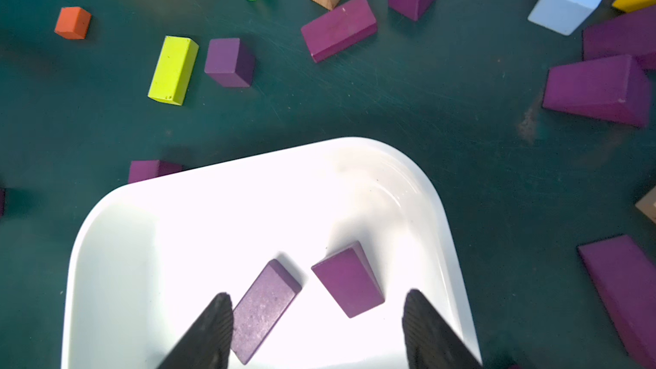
Q: Tell me how long the oblong purple brick @ (347,24) is, end to end. In inches, please. Format: JSON
A: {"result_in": 2.3}
Q: What's the oblong purple brick @ (347,24)'s width, in inches? Format: JSON
A: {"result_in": 1.3}
